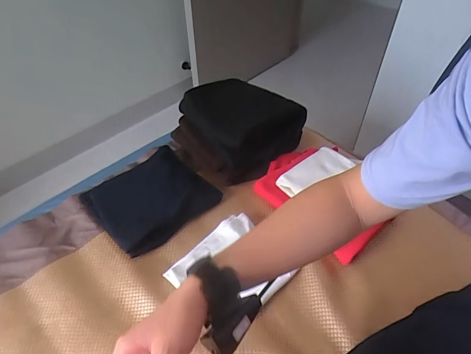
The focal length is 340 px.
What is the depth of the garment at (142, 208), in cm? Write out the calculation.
Edges: (105, 231), (191, 168)
Actual size ≈ 23.8 cm
Apparent size = sqrt((191 - 105)^2 + (231 - 168)^2) = 107 px
Depth = focal length * actual size / apparent size = 340 * 23.8 / 107 = 75.6 cm
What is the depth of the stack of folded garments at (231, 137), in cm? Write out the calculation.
Edges: (179, 104), (295, 149)
Actual size ≈ 30.2 cm
Apparent size = sqrt((295 - 179)^2 + (149 - 104)^2) = 124 px
Depth = focal length * actual size / apparent size = 340 * 30.2 / 124 = 82.8 cm
